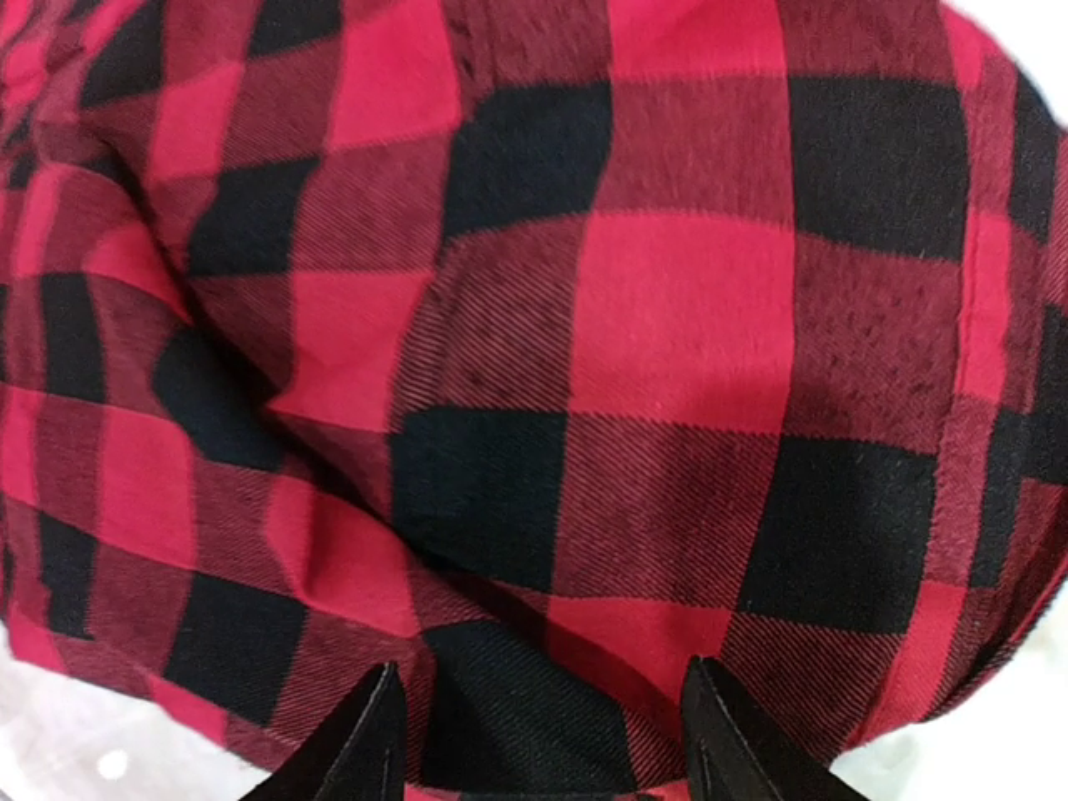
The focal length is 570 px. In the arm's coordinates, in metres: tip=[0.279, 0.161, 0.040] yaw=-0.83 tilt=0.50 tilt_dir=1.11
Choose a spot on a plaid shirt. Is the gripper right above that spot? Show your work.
Plaid shirt: pixel (666, 334)
Where the gripper would land: (553, 669)
Offset right in the picture ≈ 0.023 m
Offset up in the picture ≈ 0.063 m
Picture right, in the arm's axes = (cos(yaw), sin(yaw)) = (cos(-0.83), sin(-0.83)) = (0.675, -0.738)
Picture up, in the arm's axes = (-sin(yaw), cos(yaw)) = (0.738, 0.675)
Move = offset right * picture right + offset up * picture up = 0.023 * (0.675, -0.738) + 0.063 * (0.738, 0.675) = (0.062, 0.026) m
New position = tip + move = (0.279, 0.161) + (0.062, 0.026) = (0.341, 0.187) m
Length of the move = sqrt(0.062^2 + 0.026^2) = 0.067 m
Lined up (within 0.02 m)? 0.067 >= 0.02, so no
